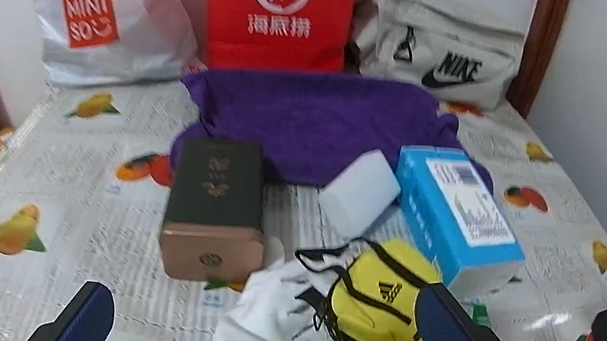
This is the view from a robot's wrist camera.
Which way would a fan aimed from the blue tissue pack at the white sponge push the air, right or left as seen by the camera?
[A] right [B] left
Answer:
B
The white plastic bag at column 112, row 16 never gets reached by a sideways scan starting at the image centre if the scan goes which way, left or right?
[A] left [B] right
Answer:
B
If the picture were mirrored vertically, on which side of the white sponge would the blue tissue pack show up, left or right?
[A] right [B] left
Answer:
A
